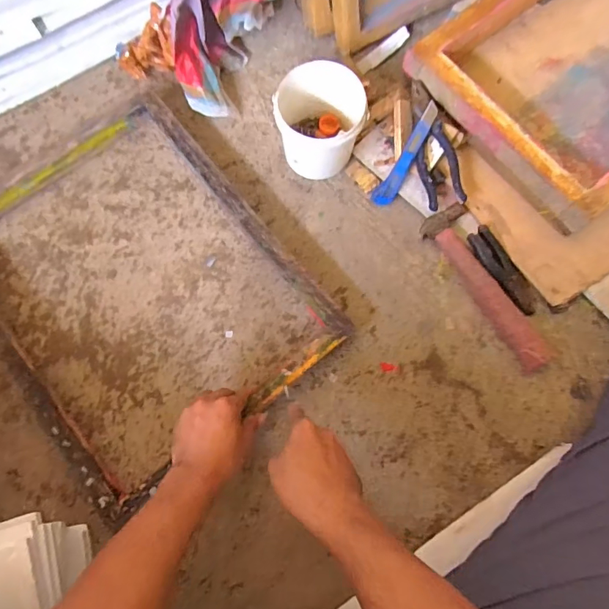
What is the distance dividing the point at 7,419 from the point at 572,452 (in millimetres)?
708

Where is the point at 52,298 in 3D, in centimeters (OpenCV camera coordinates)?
(-36.3, -0.9, 64.9)

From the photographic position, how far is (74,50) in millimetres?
681

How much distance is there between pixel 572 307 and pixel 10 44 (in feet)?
3.03

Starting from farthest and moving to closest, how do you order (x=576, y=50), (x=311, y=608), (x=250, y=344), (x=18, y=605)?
(x=576, y=50) → (x=250, y=344) → (x=311, y=608) → (x=18, y=605)

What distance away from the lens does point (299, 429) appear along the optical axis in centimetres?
46.9

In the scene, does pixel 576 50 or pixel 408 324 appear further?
pixel 576 50

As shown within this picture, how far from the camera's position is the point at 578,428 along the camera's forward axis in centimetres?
61.9

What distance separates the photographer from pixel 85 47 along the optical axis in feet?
2.25

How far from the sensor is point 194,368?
24.99 inches

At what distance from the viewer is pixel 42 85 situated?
69.6 centimetres

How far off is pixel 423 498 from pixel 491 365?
0.697ft

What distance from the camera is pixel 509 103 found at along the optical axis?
28.20 inches

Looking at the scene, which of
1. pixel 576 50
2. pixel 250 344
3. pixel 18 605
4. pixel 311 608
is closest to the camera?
pixel 18 605

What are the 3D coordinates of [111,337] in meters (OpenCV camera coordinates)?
(-0.274, 0.046, 0.639)

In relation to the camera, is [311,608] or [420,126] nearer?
[311,608]

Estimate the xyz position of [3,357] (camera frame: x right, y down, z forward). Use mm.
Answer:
(-387, 68, 579)

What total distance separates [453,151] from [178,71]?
1.398ft

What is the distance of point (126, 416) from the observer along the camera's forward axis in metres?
0.61

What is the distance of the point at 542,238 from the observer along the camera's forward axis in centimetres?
67.8

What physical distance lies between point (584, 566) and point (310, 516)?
0.29 meters

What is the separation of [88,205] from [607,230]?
78.5cm

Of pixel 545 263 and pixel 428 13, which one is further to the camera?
pixel 428 13
